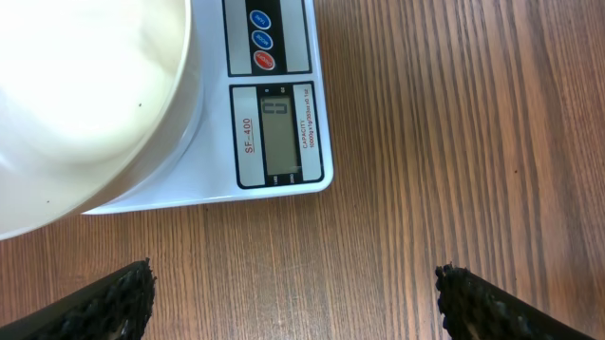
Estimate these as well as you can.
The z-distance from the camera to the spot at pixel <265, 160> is 19.9 cm.
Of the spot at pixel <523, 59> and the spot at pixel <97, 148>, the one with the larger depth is the spot at pixel <523, 59>.
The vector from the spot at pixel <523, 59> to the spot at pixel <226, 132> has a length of 22.9 cm.
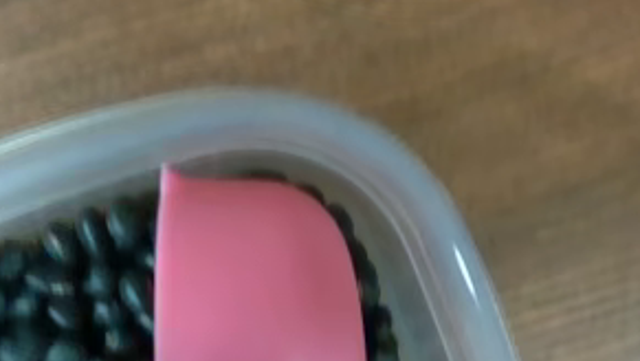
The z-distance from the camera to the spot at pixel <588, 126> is 19.8 cm.
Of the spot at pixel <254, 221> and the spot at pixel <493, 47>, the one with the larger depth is the spot at pixel <493, 47>.
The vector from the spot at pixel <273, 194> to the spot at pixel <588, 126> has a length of 10.7 cm.
